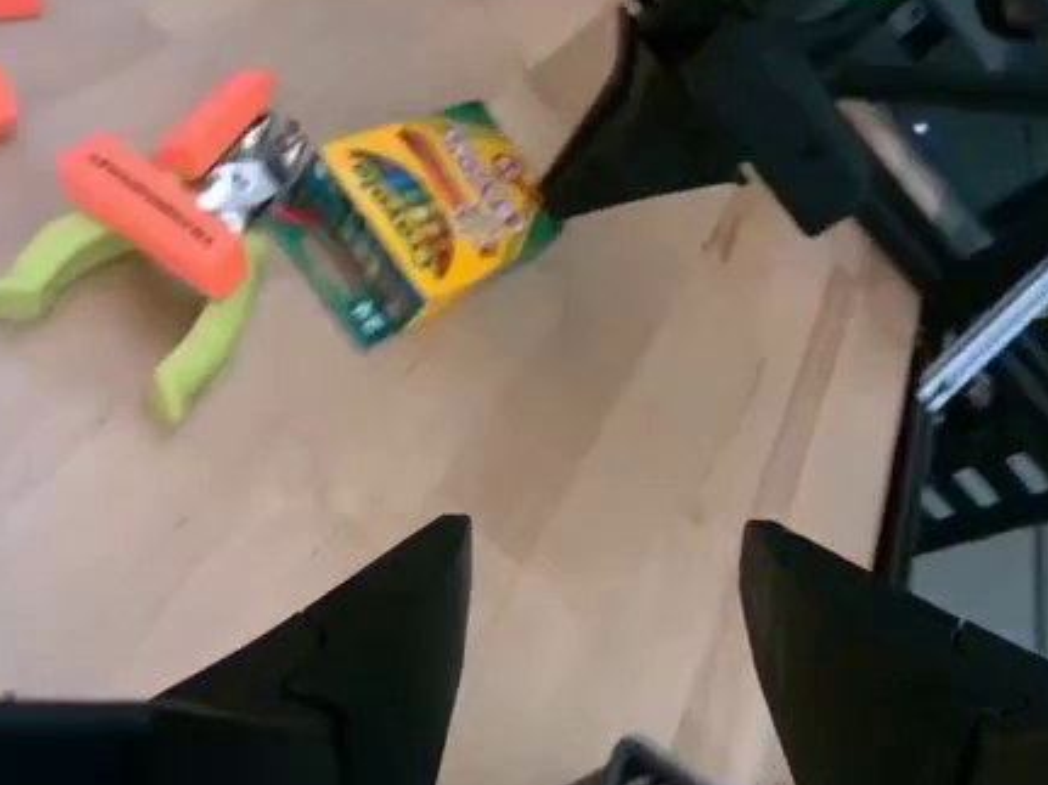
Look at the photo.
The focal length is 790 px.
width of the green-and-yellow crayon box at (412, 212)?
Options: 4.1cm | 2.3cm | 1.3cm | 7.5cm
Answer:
7.5cm
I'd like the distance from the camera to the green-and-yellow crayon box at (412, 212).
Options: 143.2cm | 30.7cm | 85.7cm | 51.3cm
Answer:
30.7cm
